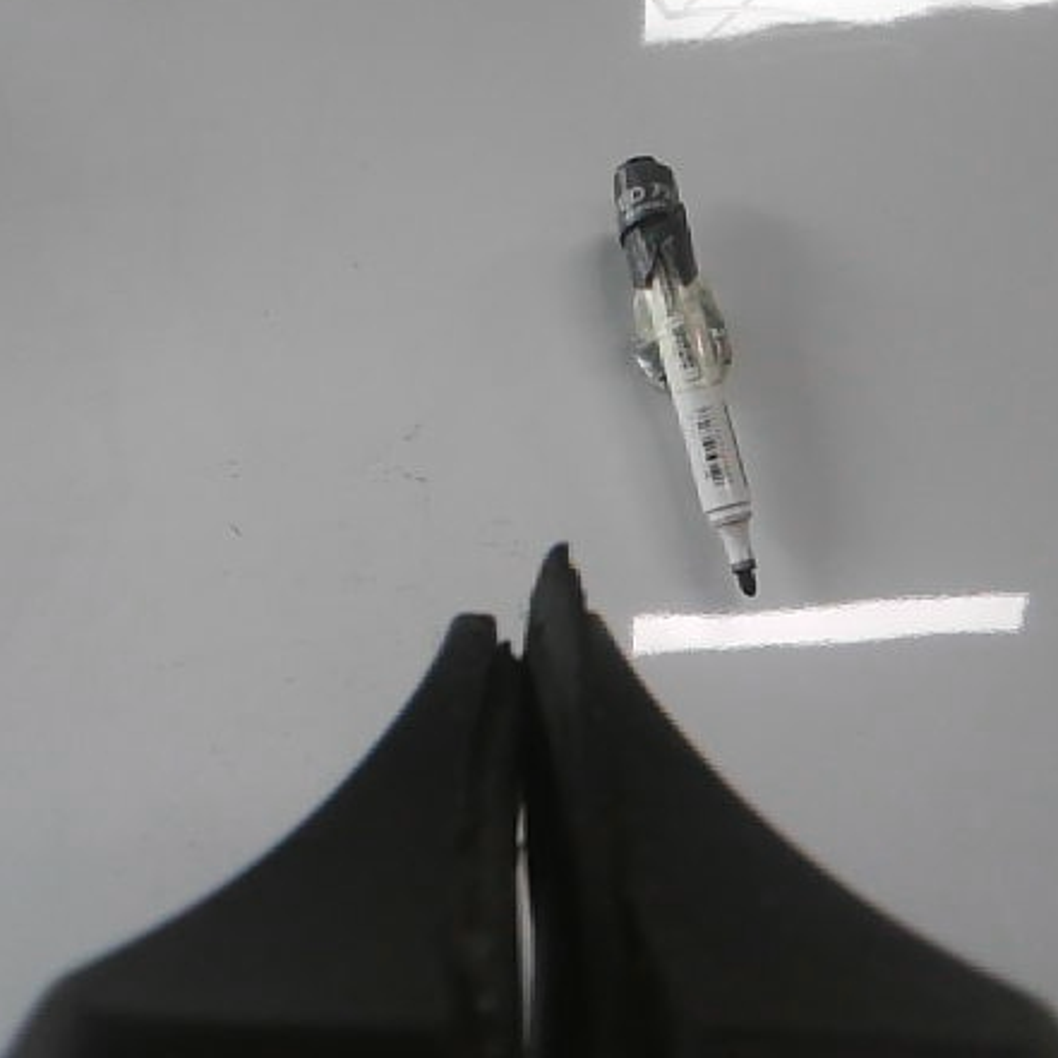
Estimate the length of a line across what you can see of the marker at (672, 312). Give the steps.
Actual span: about 13.6 cm
Edge pixels: (630, 159), (750, 596)
Apparent span = sqrt((750 - 630)^2 + (596 - 159)^2) = 453 px
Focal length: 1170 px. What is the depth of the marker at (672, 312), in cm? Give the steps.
Distance from the camera = focal length * actual span / apparent span = 1170 * 13.6 / 453 = 35.1 cm
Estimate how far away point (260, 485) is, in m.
0.380
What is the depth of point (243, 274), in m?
0.396
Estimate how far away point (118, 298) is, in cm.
39.6
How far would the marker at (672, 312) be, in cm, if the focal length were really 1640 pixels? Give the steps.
Distance from the camera = focal length * actual span / apparent span = 1640 * 13.6 / 453 = 49.2 cm
